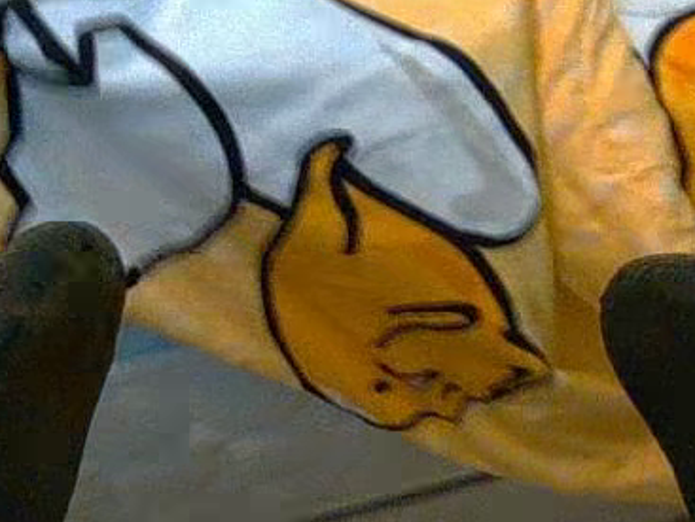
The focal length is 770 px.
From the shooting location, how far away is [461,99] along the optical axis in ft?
0.957

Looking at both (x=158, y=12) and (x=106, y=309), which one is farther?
(x=158, y=12)

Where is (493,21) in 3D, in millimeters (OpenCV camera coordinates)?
(56, -93, 296)

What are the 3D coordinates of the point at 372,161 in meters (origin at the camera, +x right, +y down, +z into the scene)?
(0.009, -0.039, 0.300)

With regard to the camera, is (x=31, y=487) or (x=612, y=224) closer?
(x=31, y=487)

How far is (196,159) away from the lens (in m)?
0.293

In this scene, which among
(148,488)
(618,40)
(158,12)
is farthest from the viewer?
(148,488)

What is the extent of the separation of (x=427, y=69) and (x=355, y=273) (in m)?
0.087

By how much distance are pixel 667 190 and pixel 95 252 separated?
0.272m

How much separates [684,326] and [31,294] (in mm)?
70

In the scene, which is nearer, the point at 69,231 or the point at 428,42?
the point at 69,231

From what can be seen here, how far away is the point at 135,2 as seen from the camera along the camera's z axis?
0.276 metres

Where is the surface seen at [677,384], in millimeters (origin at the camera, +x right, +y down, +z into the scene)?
(37, 14, 89)

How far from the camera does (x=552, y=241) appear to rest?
309 millimetres

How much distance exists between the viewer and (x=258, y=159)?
0.974ft

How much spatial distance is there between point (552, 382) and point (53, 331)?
0.922 ft

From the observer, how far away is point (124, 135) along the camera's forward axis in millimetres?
285

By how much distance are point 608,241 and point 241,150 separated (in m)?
0.147

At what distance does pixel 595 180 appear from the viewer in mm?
300

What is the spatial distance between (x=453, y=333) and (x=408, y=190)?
0.216ft

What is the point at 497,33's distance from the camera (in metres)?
0.295

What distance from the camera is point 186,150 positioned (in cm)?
29.0

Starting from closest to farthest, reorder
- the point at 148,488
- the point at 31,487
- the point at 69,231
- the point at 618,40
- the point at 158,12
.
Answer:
the point at 31,487 < the point at 69,231 < the point at 158,12 < the point at 618,40 < the point at 148,488
